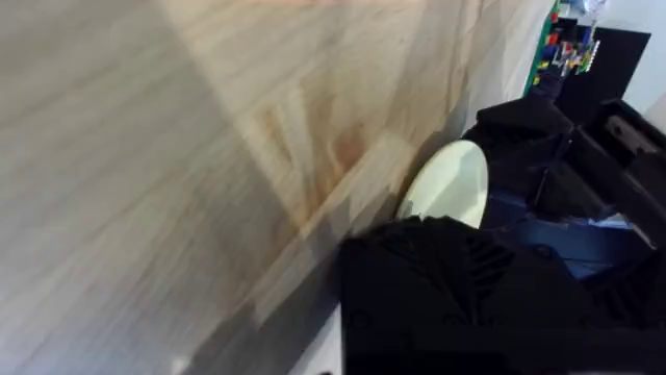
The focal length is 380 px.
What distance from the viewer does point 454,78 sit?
0.236m

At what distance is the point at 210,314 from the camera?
93 millimetres

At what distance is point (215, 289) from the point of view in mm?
92

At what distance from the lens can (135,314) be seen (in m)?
0.072

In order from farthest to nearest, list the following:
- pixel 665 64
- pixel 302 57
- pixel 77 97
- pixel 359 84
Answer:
1. pixel 665 64
2. pixel 359 84
3. pixel 302 57
4. pixel 77 97

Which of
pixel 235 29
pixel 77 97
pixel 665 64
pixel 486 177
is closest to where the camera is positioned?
pixel 77 97

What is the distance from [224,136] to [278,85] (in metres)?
0.019

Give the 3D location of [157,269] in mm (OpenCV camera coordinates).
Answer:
(-34, 15, 74)

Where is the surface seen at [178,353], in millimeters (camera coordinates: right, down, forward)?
(-35, 37, 87)

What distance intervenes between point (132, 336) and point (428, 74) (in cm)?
16.5

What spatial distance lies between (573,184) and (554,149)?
34 millimetres

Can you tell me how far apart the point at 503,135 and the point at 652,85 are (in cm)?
226.0

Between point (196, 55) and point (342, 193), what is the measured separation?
0.272 feet

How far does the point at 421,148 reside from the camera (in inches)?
8.04

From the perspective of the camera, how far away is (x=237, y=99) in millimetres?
78

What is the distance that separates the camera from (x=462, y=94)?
27.2 centimetres

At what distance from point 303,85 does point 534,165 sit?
245 millimetres

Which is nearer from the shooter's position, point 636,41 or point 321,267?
point 321,267

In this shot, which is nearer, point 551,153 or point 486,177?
point 486,177

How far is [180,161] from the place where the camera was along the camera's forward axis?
0.071 m

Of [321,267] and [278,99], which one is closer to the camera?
[278,99]

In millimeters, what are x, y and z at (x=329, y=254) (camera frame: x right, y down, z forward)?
(0, 25, 147)

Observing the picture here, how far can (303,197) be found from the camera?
0.115 metres
